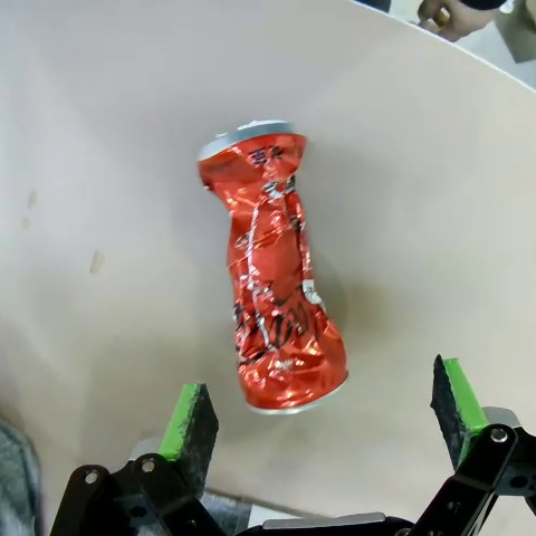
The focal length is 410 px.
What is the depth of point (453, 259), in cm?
21.2
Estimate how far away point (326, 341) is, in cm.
18.0
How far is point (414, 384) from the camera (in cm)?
22.0
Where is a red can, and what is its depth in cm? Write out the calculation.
Location: (271, 268)
Opposite edges: (246, 124), (300, 408)
Apparent size = sqrt((300 - 246)**2 + (408 - 124)**2) = 289 px
Physical size ~ 12.0 cm
Distance from the camera = focal length * physical size / apparent size = 410 * 12.0 / 289 = 17.0 cm
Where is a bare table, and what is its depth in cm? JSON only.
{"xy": [75, 133], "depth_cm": 19.8}
